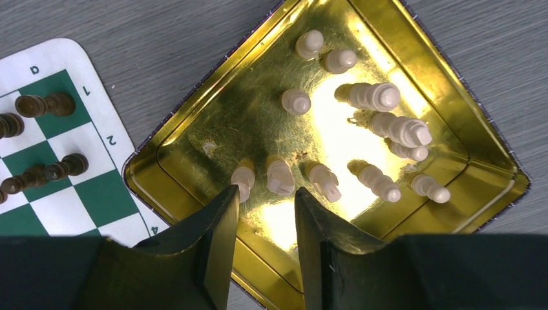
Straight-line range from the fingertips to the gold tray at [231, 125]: 0.067 m.
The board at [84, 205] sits 0.151 m from the gripper's fingertips.
